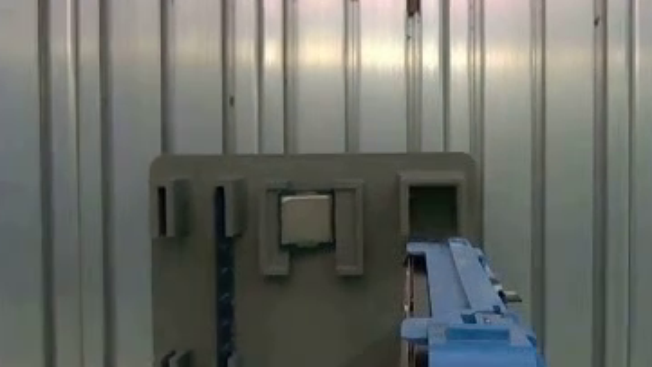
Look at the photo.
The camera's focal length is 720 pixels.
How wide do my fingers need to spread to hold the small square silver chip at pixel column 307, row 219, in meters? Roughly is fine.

0.03 meters.

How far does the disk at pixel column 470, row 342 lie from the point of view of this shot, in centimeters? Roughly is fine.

13 centimeters.

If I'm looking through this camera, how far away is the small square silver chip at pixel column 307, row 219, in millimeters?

448 millimeters.

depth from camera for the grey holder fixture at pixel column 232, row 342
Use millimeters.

453 millimeters.

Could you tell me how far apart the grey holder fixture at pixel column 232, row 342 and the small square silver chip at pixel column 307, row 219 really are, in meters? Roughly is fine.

0.09 meters.

